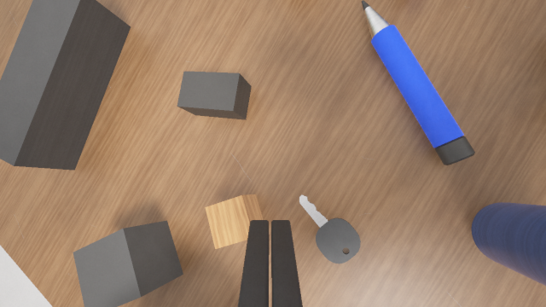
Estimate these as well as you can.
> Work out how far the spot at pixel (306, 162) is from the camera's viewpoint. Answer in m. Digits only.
0.172
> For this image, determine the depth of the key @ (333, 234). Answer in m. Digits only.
0.159
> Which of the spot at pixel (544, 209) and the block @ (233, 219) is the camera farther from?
block @ (233, 219)
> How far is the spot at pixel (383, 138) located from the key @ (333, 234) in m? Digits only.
0.068
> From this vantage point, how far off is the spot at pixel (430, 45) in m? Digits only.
0.161
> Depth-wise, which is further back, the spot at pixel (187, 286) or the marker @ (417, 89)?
spot at pixel (187, 286)
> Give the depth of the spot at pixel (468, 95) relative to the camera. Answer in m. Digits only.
0.152
